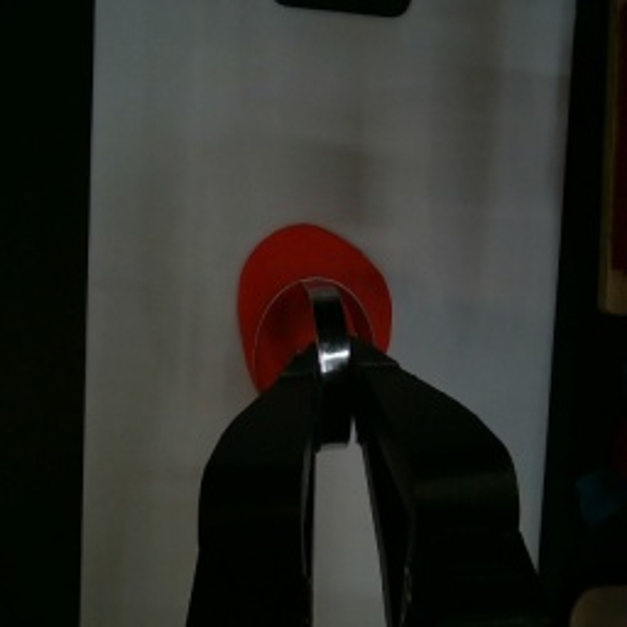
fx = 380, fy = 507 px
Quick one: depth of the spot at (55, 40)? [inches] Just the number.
8.5
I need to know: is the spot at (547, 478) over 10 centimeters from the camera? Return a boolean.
true
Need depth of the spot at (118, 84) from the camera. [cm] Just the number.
22.0
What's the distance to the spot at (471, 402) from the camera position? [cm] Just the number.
23.4
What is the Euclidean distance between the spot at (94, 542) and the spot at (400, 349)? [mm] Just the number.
205
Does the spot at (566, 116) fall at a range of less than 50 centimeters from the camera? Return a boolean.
true
